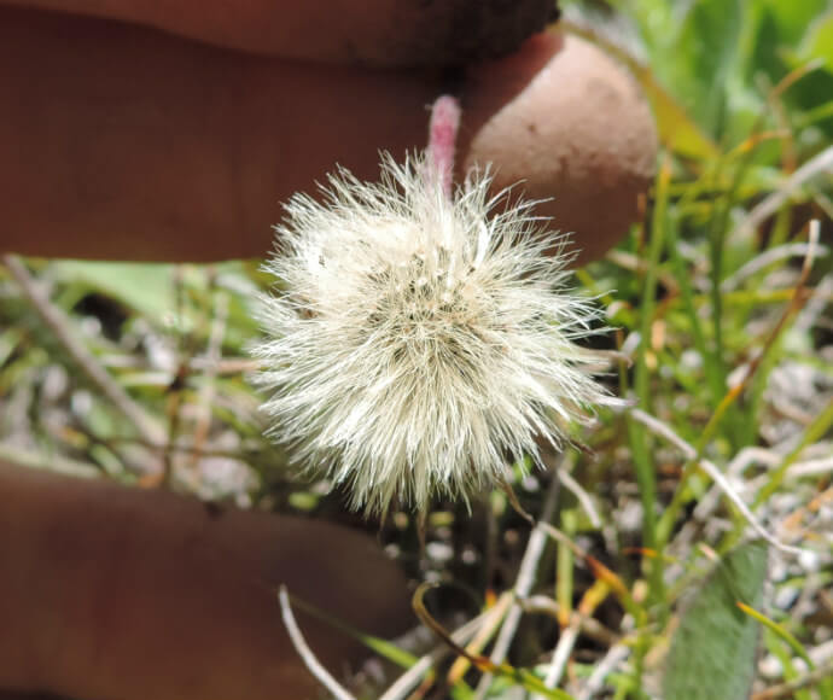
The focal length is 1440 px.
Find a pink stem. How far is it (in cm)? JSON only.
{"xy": [443, 140], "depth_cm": 10.8}
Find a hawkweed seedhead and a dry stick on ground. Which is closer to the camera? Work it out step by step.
Hawkweed seedhead: pixel (421, 336), depth ≈ 9.6 cm
Dry stick on ground: pixel (522, 583), depth ≈ 11.8 cm
Compare the depths: 9.6 < 11.8
Closer: hawkweed seedhead
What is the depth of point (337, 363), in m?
0.097
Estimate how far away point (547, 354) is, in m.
0.098
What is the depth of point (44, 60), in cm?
12.4
